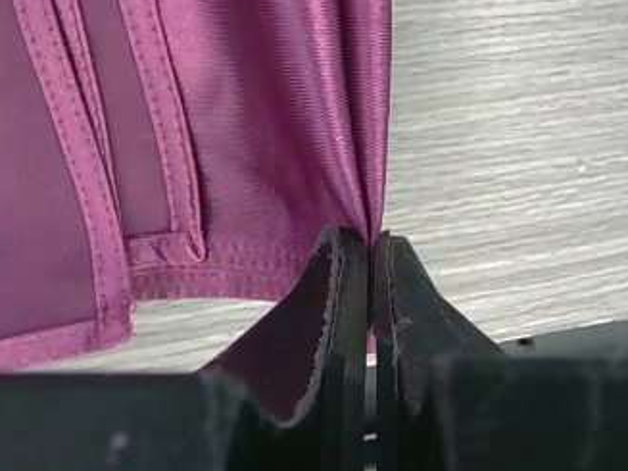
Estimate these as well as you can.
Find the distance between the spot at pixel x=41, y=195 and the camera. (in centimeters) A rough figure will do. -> 18 centimeters
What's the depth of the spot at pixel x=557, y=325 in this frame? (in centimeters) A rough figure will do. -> 24 centimeters
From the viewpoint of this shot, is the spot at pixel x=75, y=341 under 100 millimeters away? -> no
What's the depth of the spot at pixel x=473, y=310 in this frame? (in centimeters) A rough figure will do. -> 23 centimeters
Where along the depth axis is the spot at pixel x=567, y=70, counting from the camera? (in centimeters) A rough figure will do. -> 20 centimeters
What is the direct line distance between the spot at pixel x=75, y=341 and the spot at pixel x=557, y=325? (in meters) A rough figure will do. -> 0.14 meters
